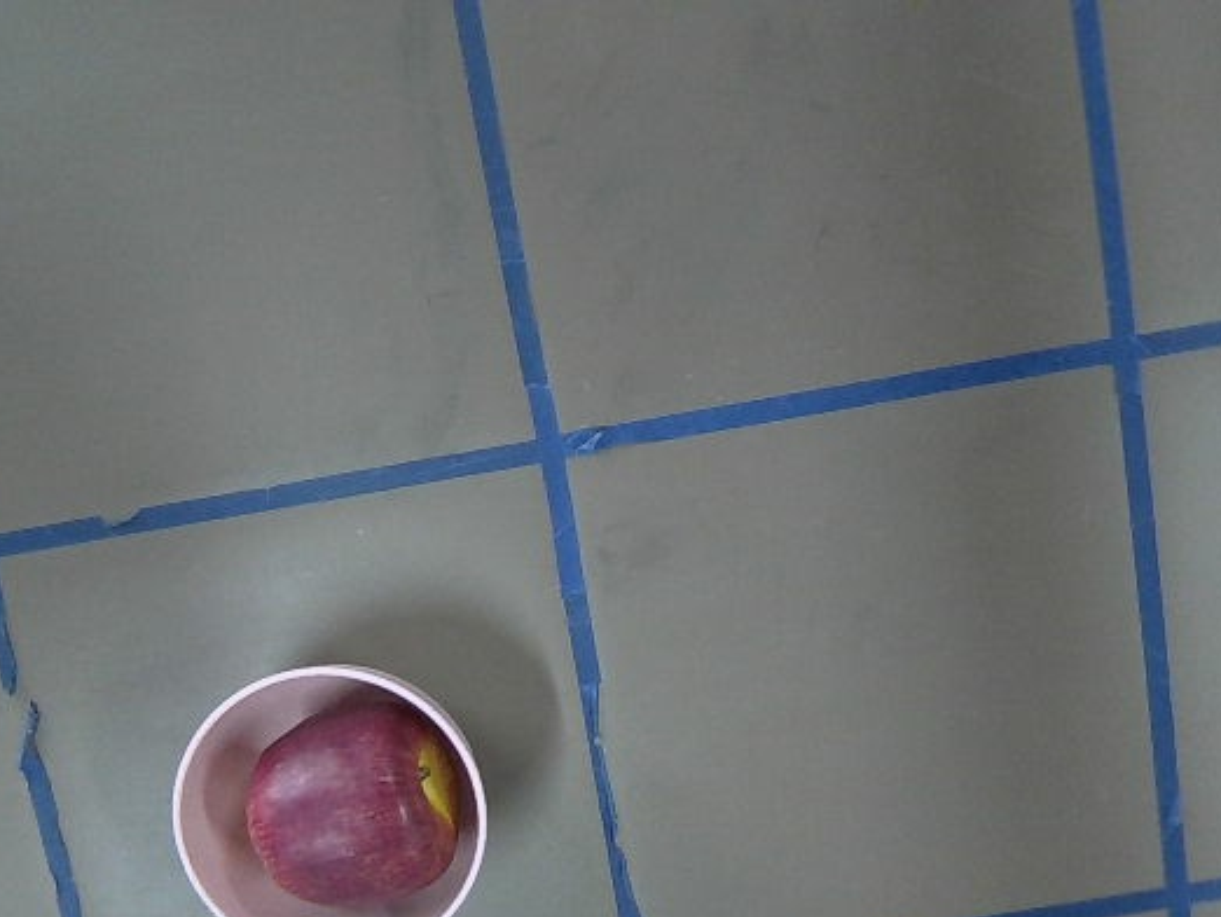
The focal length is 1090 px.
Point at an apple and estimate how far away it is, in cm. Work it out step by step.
Pixel: (352, 805)
Edge pixels: (249, 801), (457, 801)
Span in pixels = 457 - 249 = 208 px
Actual span ≈ 7.8 cm
Distance from the camera = focal length · actual span / span in pixels = 1090 · 7.8 / 208 = 40.9 cm
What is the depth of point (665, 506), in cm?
44.9
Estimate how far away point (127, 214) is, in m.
0.435
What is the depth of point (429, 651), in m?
0.461
